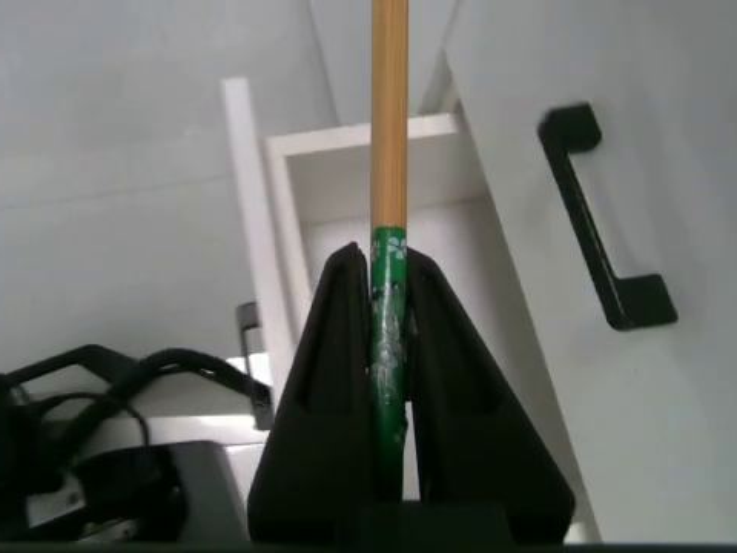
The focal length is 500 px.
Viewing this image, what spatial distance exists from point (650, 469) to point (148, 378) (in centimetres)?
52.3

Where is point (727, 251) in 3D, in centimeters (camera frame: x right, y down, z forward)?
(12.7, -0.9, 18.3)

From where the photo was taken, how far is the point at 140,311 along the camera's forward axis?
2.670ft

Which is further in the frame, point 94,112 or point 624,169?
point 94,112

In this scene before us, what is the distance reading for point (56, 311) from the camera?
0.810 metres

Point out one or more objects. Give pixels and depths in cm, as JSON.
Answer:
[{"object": "drawer", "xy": [317, 231], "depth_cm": 50.2}, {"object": "chopsticks", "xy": [389, 106], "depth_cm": 10.9}]

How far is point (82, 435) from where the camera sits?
53.8cm

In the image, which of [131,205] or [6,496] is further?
[131,205]

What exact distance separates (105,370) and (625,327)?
1.877ft

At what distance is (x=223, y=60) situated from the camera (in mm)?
962

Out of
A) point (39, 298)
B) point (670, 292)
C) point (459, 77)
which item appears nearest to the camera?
point (670, 292)

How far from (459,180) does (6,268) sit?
2.604ft

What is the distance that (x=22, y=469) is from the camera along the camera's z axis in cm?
50.3

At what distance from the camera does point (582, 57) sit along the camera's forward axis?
0.239 meters

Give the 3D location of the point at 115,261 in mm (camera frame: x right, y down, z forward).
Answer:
(-434, -25, 838)

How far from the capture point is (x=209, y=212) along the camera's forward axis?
868mm

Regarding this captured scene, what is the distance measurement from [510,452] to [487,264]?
443 mm

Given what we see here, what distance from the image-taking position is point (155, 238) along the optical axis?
0.852m
